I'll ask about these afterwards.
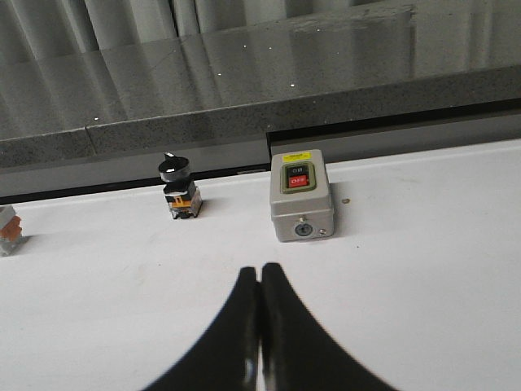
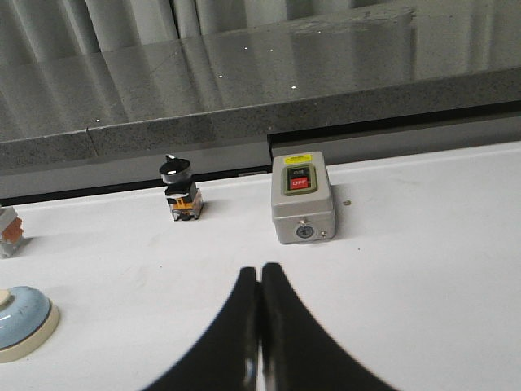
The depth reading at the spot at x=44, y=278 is 41.8 centimetres.
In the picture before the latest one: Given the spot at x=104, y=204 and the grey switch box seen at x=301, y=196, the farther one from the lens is the spot at x=104, y=204.
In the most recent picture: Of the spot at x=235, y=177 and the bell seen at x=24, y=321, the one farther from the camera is the spot at x=235, y=177.
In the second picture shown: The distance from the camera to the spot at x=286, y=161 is 43.8 centimetres.
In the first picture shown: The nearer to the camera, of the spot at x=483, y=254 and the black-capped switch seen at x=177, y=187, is the spot at x=483, y=254.
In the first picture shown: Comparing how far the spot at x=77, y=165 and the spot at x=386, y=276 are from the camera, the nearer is the spot at x=386, y=276.
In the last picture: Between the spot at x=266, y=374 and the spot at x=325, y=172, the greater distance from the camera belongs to the spot at x=325, y=172.
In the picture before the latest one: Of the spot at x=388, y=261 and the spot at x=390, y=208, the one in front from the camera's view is the spot at x=388, y=261.
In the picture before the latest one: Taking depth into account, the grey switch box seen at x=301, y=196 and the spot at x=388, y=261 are 9.4 centimetres apart.
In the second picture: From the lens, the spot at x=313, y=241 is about 39.2 centimetres away.
